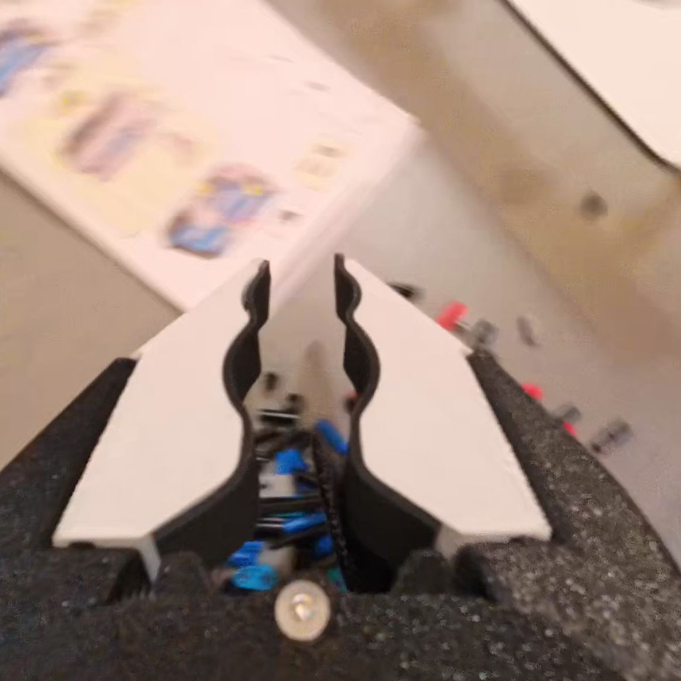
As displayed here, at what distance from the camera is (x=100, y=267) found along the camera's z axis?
18.7cm

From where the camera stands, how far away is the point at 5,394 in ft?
0.581

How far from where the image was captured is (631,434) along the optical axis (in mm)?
202

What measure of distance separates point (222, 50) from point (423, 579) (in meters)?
0.217

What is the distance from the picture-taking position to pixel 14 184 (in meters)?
0.186

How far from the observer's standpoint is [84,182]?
0.597 ft

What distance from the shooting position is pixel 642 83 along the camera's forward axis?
219mm

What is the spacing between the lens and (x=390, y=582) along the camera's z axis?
17.9 cm

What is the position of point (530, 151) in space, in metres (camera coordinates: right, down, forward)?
(0.084, -0.086, 0.213)

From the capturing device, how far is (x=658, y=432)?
0.203 metres

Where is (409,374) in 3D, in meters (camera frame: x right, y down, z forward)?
(0.012, 0.006, 0.091)

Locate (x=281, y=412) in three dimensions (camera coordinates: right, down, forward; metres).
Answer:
(-0.025, 0.027, 0.184)

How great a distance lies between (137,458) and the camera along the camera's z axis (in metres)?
0.073
